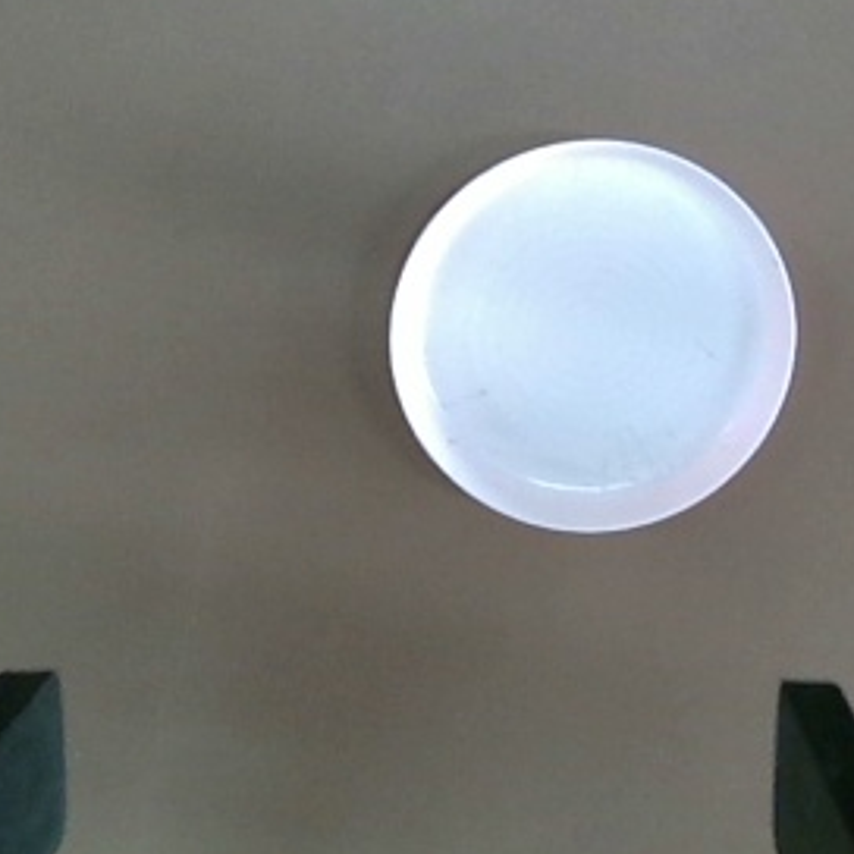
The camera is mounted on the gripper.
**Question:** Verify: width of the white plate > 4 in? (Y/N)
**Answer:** Y

